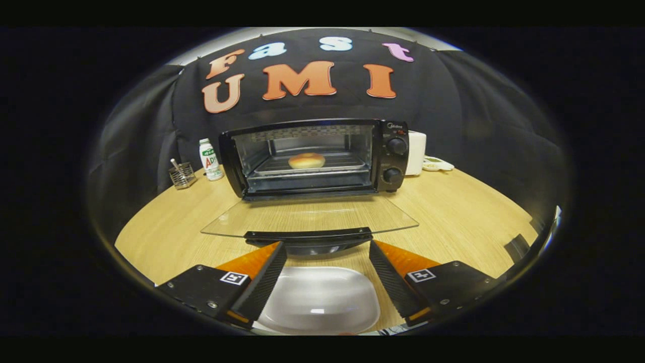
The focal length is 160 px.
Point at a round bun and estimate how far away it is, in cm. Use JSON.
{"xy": [305, 160], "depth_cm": 35.0}
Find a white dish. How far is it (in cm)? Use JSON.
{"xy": [323, 301], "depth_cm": 13.5}
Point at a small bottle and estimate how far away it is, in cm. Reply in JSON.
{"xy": [207, 153], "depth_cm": 47.8}
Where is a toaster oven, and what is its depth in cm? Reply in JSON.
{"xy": [330, 157], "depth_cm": 41.5}
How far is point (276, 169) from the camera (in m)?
0.351
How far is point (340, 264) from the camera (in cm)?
19.0
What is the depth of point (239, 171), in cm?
30.2
